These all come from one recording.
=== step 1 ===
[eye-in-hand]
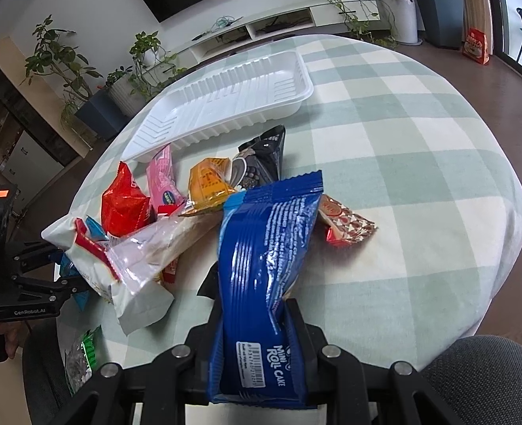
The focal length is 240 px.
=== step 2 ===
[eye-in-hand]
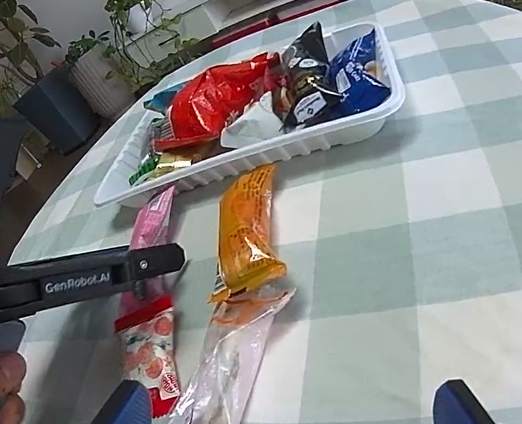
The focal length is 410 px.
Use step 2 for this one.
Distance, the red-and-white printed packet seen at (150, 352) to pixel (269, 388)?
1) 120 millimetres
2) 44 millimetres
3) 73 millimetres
3)
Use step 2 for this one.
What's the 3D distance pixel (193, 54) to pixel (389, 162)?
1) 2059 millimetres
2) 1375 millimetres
1)
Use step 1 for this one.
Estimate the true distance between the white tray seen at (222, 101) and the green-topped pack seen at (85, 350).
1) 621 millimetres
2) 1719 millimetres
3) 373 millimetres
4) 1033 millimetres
3)
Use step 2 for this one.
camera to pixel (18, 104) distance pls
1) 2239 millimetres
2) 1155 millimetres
1)
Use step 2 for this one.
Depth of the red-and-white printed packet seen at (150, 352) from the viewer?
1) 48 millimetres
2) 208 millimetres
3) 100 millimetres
2)
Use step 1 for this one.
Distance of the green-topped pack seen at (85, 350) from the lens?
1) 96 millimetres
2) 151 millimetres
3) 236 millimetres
2)
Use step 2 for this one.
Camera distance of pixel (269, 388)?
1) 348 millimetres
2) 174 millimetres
2)
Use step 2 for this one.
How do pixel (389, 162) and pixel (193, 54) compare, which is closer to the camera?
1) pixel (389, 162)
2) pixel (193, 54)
1)
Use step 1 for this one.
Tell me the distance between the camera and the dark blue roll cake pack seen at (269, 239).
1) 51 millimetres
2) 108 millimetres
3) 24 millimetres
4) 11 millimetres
2)
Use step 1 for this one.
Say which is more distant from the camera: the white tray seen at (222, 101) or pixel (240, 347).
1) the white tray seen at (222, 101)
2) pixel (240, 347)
1)
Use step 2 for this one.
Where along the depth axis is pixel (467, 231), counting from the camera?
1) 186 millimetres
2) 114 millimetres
1)
